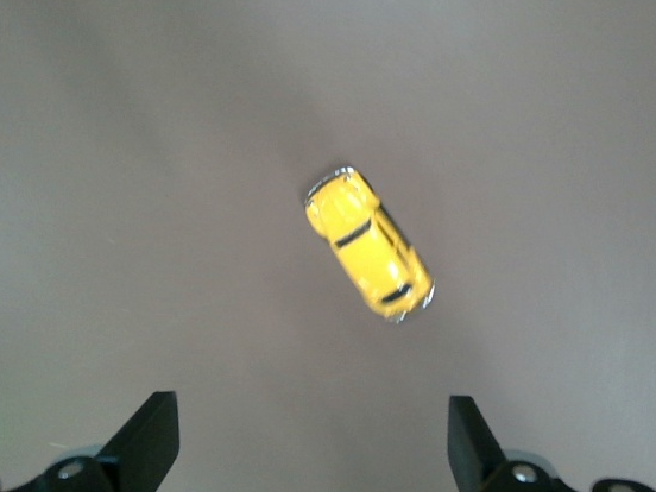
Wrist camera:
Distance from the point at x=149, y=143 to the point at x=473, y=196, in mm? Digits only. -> 242
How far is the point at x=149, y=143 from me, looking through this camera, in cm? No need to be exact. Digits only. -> 35
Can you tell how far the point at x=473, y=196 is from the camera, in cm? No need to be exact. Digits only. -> 31
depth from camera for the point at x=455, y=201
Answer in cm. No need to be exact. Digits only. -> 32
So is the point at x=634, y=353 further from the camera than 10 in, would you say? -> yes
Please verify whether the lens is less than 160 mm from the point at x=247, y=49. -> no
